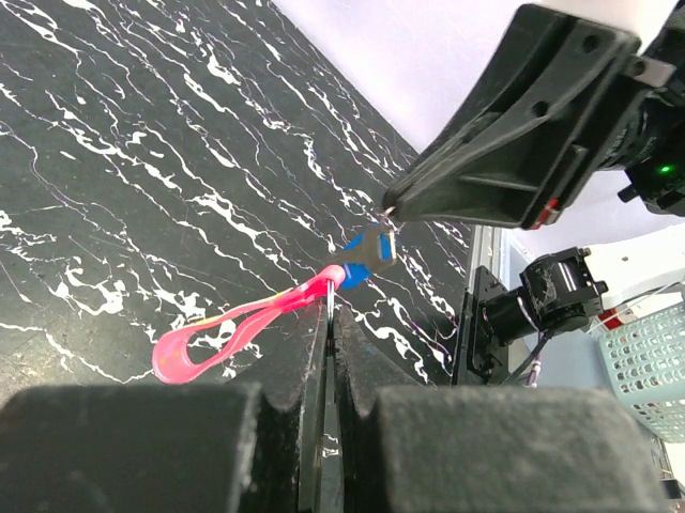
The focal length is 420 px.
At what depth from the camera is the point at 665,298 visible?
740 mm

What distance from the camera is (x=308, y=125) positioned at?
0.53 m

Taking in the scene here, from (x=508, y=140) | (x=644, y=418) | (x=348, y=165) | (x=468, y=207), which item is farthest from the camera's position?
(x=644, y=418)

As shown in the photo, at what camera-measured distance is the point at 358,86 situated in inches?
26.65

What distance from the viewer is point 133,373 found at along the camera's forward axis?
0.26 metres

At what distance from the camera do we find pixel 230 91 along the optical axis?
0.46m

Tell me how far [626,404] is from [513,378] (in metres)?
0.37

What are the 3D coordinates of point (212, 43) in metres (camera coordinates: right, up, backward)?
(-0.141, 0.250, -0.480)

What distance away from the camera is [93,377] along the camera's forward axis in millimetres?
246

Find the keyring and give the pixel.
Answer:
[321, 285]

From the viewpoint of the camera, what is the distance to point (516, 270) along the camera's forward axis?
29.00 inches

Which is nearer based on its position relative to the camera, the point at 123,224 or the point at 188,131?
the point at 123,224

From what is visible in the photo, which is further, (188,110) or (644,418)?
(644,418)

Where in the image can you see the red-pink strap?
[242,329]

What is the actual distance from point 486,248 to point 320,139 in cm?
34.8

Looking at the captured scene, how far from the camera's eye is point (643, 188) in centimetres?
28.7

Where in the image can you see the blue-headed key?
(359, 263)

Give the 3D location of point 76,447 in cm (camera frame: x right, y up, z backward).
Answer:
(-1.9, -1.4, -3.1)

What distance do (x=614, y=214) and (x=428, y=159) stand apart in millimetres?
690

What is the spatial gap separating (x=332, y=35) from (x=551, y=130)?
566 mm
